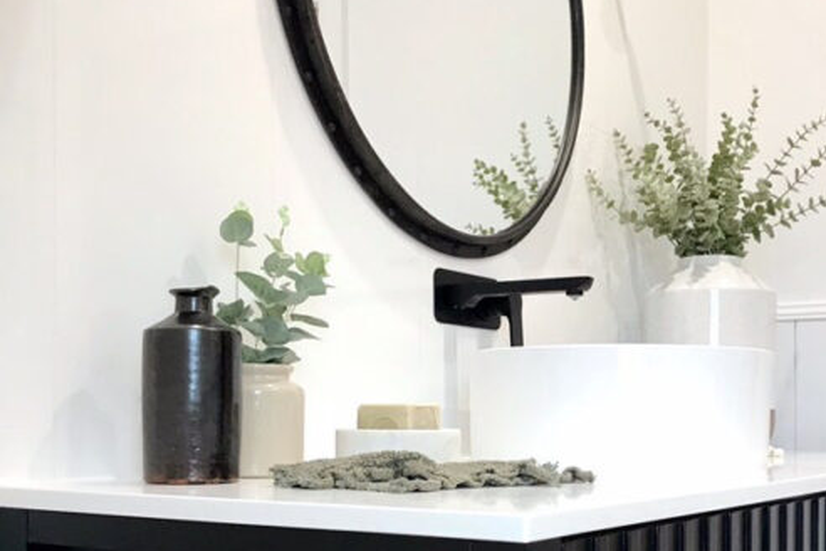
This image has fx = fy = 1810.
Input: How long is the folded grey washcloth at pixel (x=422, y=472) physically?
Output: About 0.3 m.
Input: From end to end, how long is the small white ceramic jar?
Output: About 0.1 m.
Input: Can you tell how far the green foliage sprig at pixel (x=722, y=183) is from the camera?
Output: About 2.5 m.
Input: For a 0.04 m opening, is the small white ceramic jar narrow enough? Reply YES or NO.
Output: NO.
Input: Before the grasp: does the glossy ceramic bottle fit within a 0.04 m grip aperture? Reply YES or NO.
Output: NO.
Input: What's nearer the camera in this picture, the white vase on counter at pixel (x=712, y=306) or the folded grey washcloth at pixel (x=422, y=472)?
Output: The folded grey washcloth.
